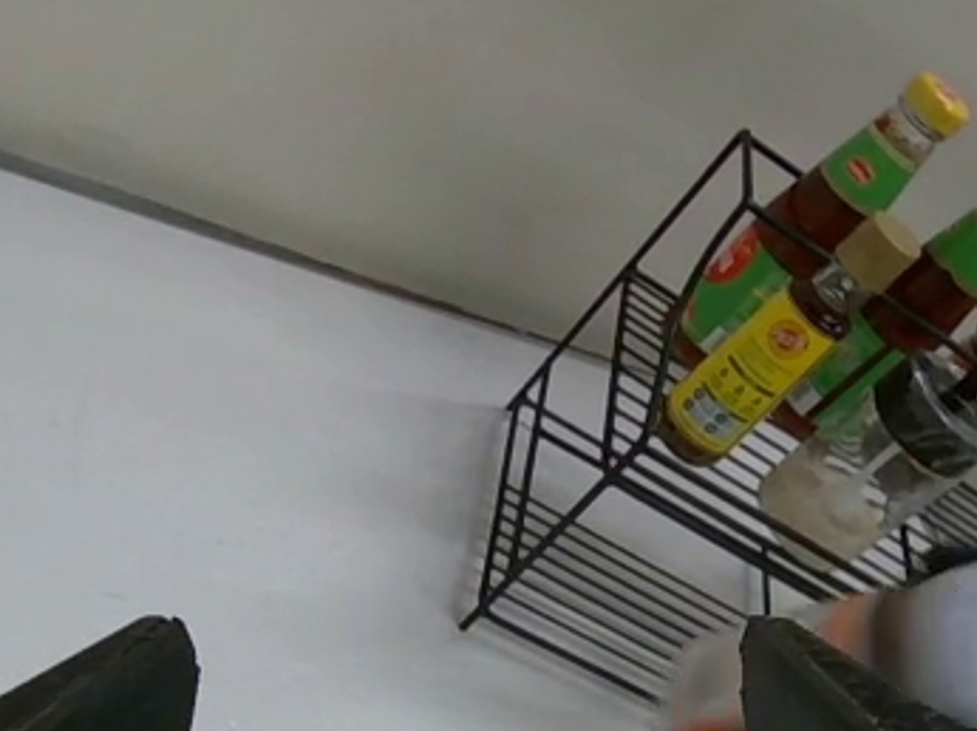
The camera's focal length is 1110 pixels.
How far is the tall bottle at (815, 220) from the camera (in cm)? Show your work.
Actual size ≈ 3.8 cm
Edges: (788, 190), (837, 245)
Size in pixels = sqrt((837 - 788)^2 + (245 - 190)^2) = 74 px
Depth = focal length * actual size / size in pixels = 1110 * 3.8 / 74 = 57.0 cm
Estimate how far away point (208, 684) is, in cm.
51.0
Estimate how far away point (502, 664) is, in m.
0.616
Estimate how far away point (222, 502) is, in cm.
57.4
